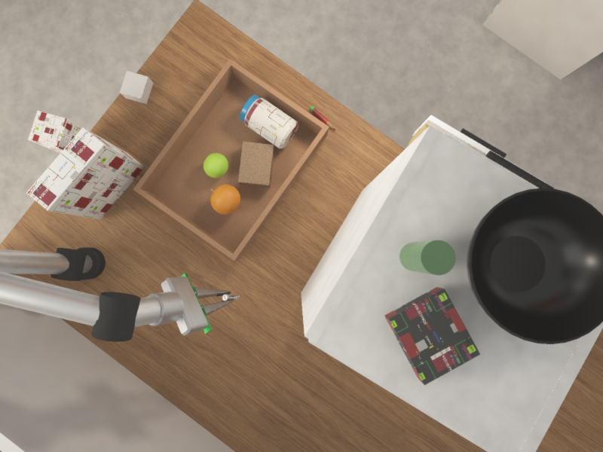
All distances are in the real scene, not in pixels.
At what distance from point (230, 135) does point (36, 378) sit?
682 mm

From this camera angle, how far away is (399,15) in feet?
5.89

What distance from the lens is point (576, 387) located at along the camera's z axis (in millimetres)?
1009

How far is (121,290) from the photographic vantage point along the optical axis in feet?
3.33

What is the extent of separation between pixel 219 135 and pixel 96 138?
0.31m

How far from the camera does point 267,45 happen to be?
1.78m

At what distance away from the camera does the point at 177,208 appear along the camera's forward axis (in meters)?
1.03

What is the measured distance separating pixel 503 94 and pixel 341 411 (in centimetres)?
153.8

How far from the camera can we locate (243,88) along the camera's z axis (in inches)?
41.32

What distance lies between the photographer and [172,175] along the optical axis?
3.386 feet

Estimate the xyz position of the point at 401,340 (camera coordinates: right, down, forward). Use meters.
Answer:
(0.117, 0.134, 0.464)

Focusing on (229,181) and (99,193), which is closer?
(99,193)

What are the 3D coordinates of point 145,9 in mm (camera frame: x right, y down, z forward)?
(-702, -977, 1785)

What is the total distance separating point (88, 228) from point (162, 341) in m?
0.35

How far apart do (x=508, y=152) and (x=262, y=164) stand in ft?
4.21

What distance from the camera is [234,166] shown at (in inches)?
40.76

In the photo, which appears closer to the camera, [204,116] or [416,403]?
[416,403]

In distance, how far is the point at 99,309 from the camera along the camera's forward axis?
624 mm

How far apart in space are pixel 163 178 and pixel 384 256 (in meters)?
0.72

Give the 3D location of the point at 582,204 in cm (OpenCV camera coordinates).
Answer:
(31.7, -2.4, 44.7)

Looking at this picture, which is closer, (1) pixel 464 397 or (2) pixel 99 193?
(1) pixel 464 397
